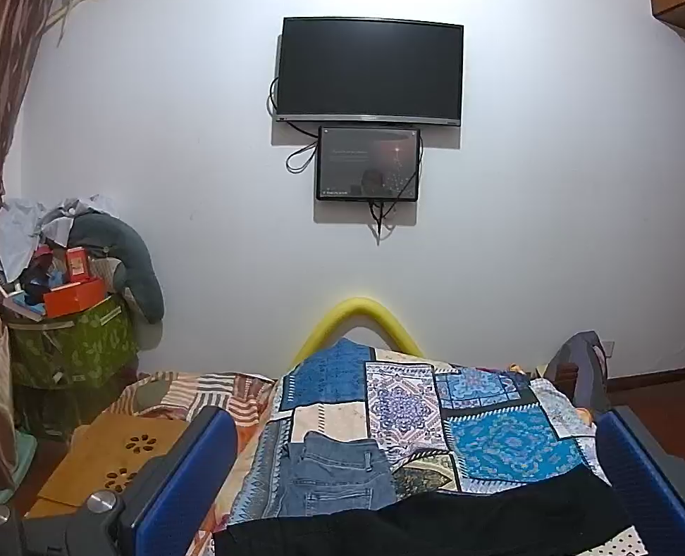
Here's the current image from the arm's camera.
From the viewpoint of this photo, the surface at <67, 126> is 166.3 cm away.
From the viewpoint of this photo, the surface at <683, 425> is 151.8 cm away.
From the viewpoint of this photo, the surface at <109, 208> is 172.3 cm away.
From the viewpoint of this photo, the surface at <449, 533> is 50.5 cm away.
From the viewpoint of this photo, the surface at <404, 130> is 161.7 cm away.
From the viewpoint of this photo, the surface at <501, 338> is 188.1 cm away.
